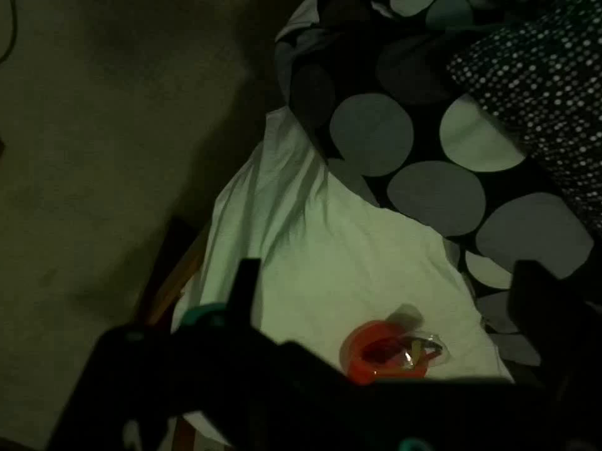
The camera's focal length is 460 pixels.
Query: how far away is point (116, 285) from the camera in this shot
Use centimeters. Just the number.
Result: 144.8
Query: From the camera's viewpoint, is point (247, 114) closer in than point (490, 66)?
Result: Nope
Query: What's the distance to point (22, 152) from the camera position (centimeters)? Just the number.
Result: 122.6
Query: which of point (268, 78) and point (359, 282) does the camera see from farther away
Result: point (268, 78)
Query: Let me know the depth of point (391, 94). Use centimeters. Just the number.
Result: 50.1
